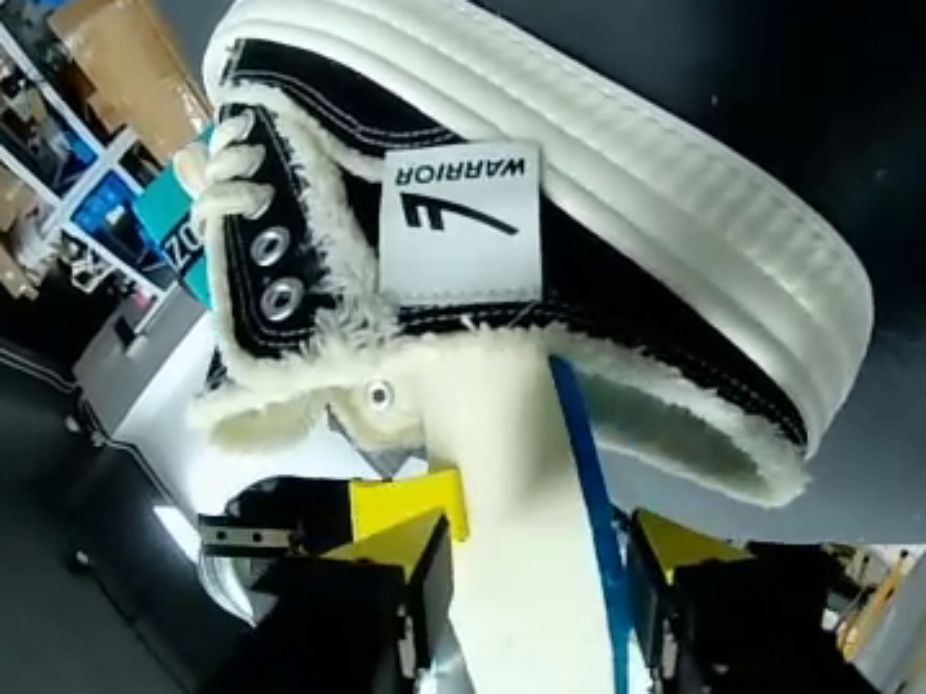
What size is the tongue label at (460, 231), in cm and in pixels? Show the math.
Actual size ≈ 3.4 cm
Endpoints: (460, 145), (460, 303)
Size in pixels = 303 − 145 = 158 px
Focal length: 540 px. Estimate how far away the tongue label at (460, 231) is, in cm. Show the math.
Depth = focal length × actual size / size in pixels = 540 × 3.4 / 158 = 11.6 cm
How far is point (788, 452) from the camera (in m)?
0.10
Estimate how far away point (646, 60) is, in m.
0.10
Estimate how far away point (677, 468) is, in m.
0.14
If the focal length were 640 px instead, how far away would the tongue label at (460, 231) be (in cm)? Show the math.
Depth = focal length × actual size / size in pixels = 640 × 3.4 / 158 = 13.8 cm
